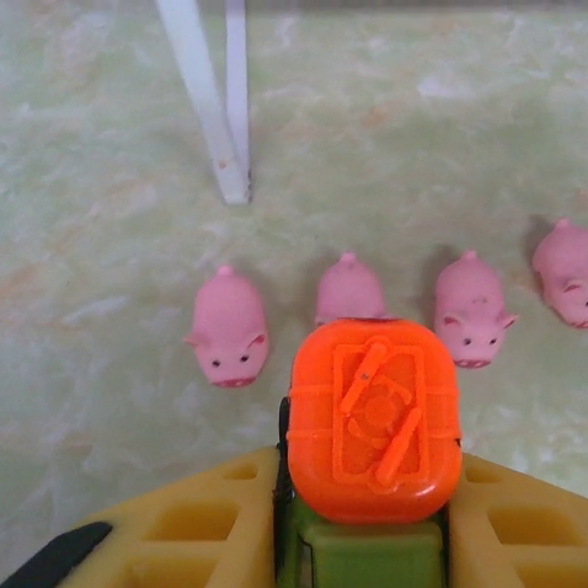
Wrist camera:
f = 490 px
Of the orange-topped toy seen at (374, 427) and the pink-topped toy seen at (580, 277), which object has the smaller physical size? Answer in JSON.
Answer:
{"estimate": "orange-topped toy"}
Which way, closer to the camera or farther from it, must the orange-topped toy seen at (374, 427) be carried to arrive at the pink-topped toy seen at (580, 277)? Answer in JSON.
Answer:
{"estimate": "farther"}
Image-space vertical direction of the pink-topped toy seen at (580, 277) relative to the orange-topped toy seen at (374, 427): up or down? Answer in JSON.
Answer:
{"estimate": "up"}
From the camera's view, does the pink-topped toy seen at (580, 277) sit to the right or to the left of the orange-topped toy seen at (374, 427)? Answer in JSON.
Answer:
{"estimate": "right"}
